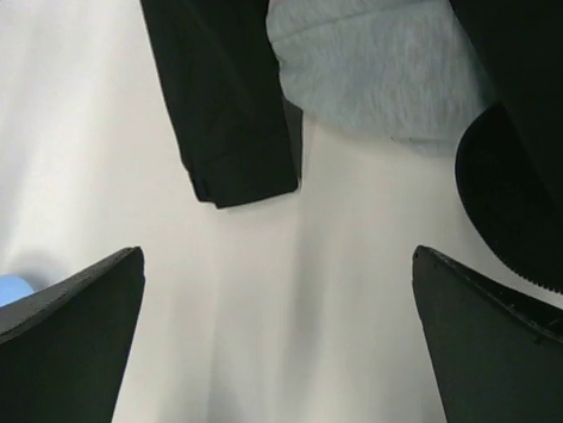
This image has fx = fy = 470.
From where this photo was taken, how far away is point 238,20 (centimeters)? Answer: 30 centimeters or so.
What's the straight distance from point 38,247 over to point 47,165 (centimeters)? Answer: It's about 11 centimeters.
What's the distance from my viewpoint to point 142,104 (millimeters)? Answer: About 492 millimeters from the camera.
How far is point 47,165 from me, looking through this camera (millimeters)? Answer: 573 millimeters.
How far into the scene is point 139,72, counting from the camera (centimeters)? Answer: Point 139,72 sits about 51 centimeters away.
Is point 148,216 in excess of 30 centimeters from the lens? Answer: Yes
